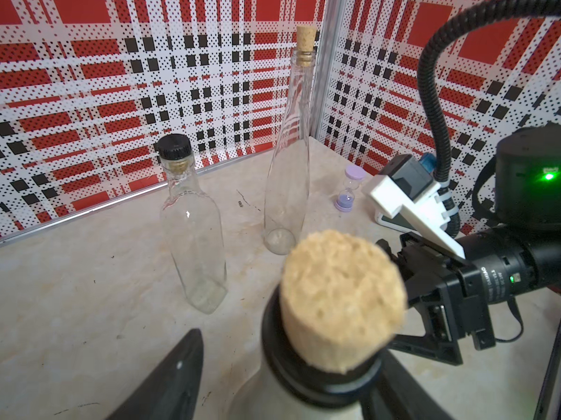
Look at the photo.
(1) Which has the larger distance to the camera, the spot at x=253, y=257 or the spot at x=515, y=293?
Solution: spot at x=253, y=257
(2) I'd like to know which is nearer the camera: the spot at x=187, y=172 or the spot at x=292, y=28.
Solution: spot at x=187, y=172
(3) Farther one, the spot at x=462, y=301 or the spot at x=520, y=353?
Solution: spot at x=520, y=353
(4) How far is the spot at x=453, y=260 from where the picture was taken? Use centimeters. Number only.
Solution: 19.1
